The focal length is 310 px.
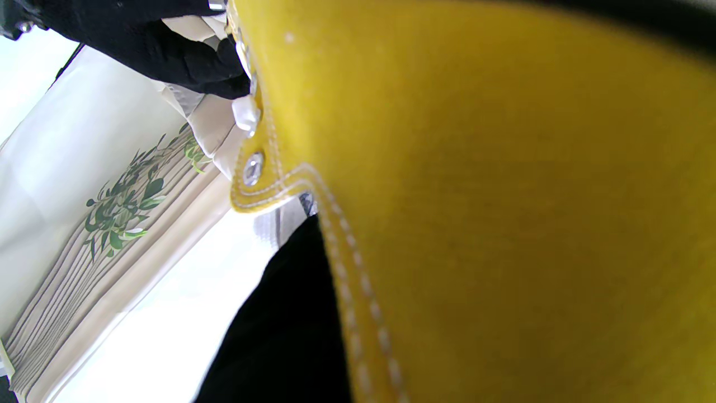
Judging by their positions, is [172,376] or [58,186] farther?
[58,186]

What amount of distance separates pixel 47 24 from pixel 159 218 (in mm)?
505

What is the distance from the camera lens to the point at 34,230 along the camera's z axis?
822 millimetres

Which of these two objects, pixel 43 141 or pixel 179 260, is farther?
pixel 43 141

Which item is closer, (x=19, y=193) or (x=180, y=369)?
(x=180, y=369)

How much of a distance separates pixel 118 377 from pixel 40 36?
104.2 centimetres

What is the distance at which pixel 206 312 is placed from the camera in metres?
0.570

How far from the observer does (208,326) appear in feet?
1.852

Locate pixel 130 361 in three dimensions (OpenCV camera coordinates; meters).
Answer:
(-0.462, 0.311, 0.603)

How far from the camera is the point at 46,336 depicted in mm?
712

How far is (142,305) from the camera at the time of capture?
0.614 m

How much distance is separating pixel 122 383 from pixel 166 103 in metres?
0.657

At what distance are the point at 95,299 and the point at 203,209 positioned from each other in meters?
0.346

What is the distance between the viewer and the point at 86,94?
89.7cm

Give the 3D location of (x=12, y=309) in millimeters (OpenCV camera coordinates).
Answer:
(-913, 270, 781)

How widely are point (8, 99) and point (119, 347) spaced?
0.928 metres

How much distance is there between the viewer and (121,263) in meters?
0.668

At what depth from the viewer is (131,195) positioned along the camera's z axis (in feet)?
2.314

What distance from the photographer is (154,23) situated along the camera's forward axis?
0.221m

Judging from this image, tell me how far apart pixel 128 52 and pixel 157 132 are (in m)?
0.662

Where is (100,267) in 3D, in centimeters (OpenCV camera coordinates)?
(-59.7, 14.1, 69.2)
